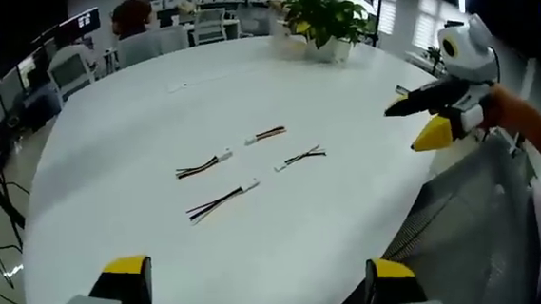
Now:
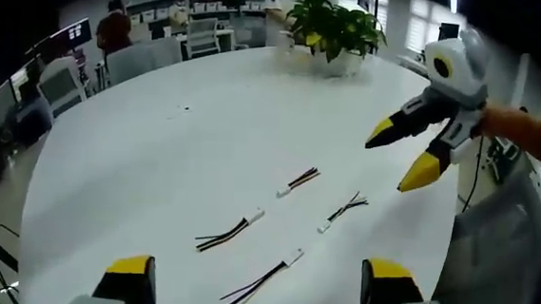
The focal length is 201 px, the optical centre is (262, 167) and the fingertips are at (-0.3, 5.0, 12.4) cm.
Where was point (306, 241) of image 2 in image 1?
[262, 175]
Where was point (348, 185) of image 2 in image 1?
[310, 140]
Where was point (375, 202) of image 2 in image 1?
[332, 154]
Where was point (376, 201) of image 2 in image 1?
[334, 154]
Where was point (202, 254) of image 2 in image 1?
[180, 180]
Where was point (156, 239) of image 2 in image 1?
[145, 177]
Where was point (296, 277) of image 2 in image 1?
[250, 201]
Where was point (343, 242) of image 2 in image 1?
[296, 180]
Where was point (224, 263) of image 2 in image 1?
[195, 187]
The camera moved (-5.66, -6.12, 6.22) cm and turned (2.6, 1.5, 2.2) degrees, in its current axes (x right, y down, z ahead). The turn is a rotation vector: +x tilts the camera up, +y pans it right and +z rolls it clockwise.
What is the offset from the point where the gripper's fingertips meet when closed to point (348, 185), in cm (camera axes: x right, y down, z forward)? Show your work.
Same point in image 1: (310, 140)
Lens distortion: too large to triangulate
Depth ≈ 28.3 cm
Right of the camera ≈ 12.9 cm
Down from the camera ≈ 2.8 cm
From the fingertips = (right, down, depth) - fingertips = (12.9, 2.8, 28.3) - (-0.3, 5.0, 12.4) = (13.2, -2.2, 15.9) cm
Would the fingertips close on that exact spot? no
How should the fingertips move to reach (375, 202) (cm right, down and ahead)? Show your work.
Same point in image 1: (332, 154)
Lens distortion: too large to triangulate
Depth ≈ 25.7 cm
Right of the camera ≈ 16.3 cm
Down from the camera ≈ 5.2 cm
From the fingertips = (right, down, depth) - fingertips = (16.3, 5.2, 25.7) - (-0.3, 5.0, 12.4) = (16.6, 0.2, 13.3) cm
Would the fingertips close on that exact spot? no
